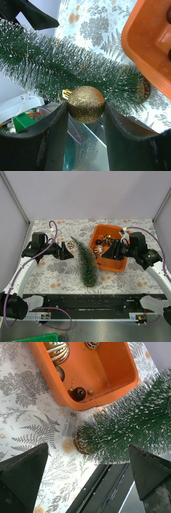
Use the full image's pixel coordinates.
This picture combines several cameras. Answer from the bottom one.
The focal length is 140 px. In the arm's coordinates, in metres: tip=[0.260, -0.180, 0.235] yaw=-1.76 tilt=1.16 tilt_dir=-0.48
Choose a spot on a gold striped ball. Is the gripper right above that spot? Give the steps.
Gold striped ball: pixel (58, 351)
Spot straight below the gripper: (36, 451)
Error right in the picture ≈ 0.012 m
Error up in the picture ≈ 0.230 m
Picture right, in the arm's axes = (cos(yaw), sin(yaw)) = (cos(-1.76), sin(-1.76)) = (-0.188, -0.982)
Picture up, in the arm's axes = (-sin(yaw), cos(yaw)) = (0.982, -0.188)
Move = error right * picture right + error up * picture up = 0.012 * (-0.188, -0.982) + 0.230 * (0.982, -0.188) = (0.224, -0.055) m
Target = tip + move = (0.260, -0.180) + (0.224, -0.055) = (0.484, -0.235) m
Distance to move = sqrt(0.224^2 + (-0.055)^2) = 0.231 m
Lined up (within 0.02 m)? 0.231 >= 0.02, so no
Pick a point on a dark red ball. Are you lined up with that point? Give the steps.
Dark red ball: pixel (79, 393)
Spot straight below the gripper: (36, 451)
Error right in the picture ≈ 0.091 m
Error up in the picture ≈ 0.160 m
Picture right, in the arm's axes = (cos(yaw), sin(yaw)) = (cos(-1.76), sin(-1.76)) = (-0.188, -0.982)
Picture up, in the arm's axes = (-sin(yaw), cos(yaw)) = (0.982, -0.188)
Move = error right * picture right + error up * picture up = 0.091 * (-0.188, -0.982) + 0.160 * (0.982, -0.188) = (0.140, -0.119) m
Target = tip + move = (0.260, -0.180) + (0.140, -0.119) = (0.400, -0.299) m
Distance to move = sqrt(0.140^2 + (-0.119)^2) = 0.184 m
Lined up (within 0.02 m)? 0.184 >= 0.02, so no
